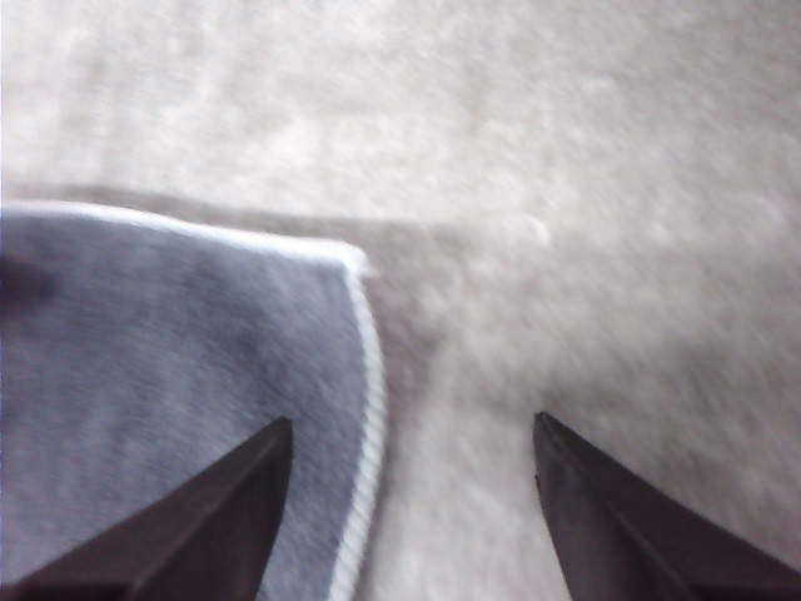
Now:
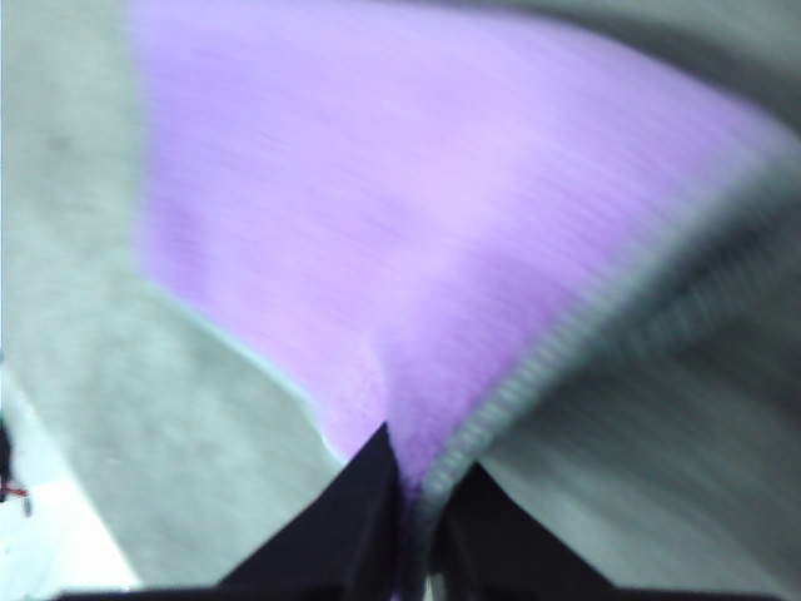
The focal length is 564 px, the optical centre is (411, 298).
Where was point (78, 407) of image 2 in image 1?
out of view
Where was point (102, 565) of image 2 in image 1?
out of view
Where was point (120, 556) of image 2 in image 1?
out of view
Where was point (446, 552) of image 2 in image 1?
on the gripper
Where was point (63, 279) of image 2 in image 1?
out of view
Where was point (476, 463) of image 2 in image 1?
on the gripper
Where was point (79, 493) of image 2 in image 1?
out of view
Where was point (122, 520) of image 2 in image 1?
out of view
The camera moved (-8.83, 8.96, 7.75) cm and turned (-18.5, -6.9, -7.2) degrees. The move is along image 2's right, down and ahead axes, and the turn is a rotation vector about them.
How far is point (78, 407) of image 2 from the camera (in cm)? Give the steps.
Same point in image 1: out of view, so can't triangulate
Estimated depth ≈ 33.7 cm
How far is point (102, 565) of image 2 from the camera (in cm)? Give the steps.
Same point in image 1: out of view, so can't triangulate
Estimated depth ≈ 32.5 cm
